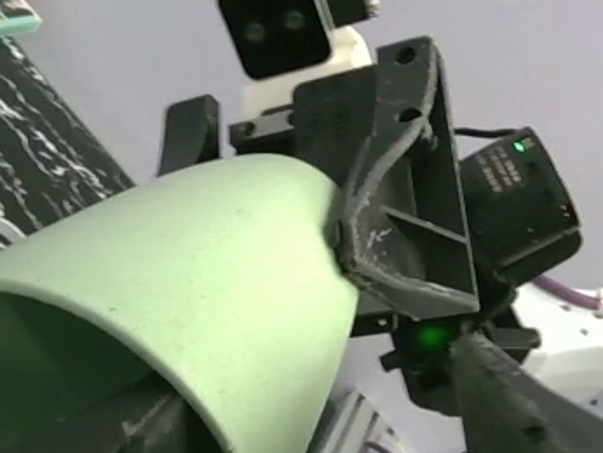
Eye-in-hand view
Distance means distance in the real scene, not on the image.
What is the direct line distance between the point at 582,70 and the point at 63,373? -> The distance is about 69.4 cm.
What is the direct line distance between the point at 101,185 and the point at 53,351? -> The distance is about 62.7 cm.
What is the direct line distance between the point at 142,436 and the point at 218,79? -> The distance is about 77.8 cm.
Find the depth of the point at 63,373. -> That's 15.4 cm.
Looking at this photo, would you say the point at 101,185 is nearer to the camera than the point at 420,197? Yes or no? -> No
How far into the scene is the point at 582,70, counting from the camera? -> Depth: 71.5 cm.
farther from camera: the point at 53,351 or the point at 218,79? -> Probably the point at 218,79.
